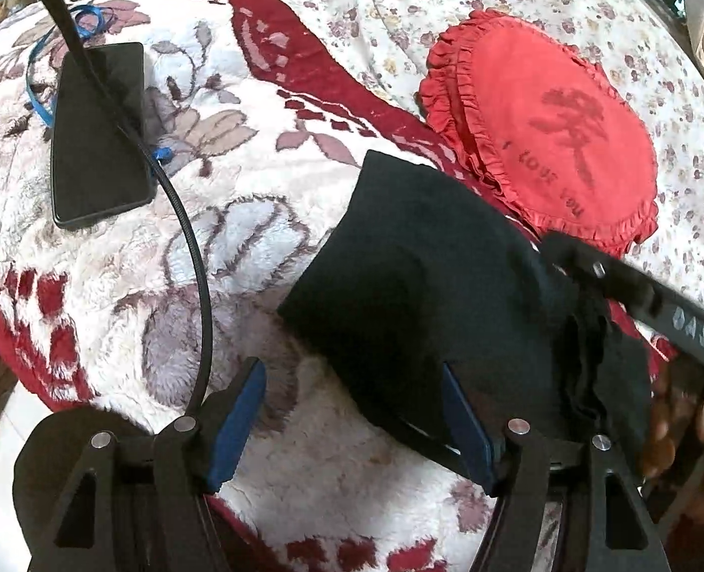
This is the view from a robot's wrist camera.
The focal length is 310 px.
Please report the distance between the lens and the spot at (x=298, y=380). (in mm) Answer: 142
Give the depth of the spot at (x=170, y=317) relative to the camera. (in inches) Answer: 5.3
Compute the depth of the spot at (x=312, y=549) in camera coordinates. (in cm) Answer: 11.6
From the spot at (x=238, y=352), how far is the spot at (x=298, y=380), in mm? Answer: 32
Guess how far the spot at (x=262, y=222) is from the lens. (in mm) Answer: 175
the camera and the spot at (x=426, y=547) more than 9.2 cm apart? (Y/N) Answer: Y.
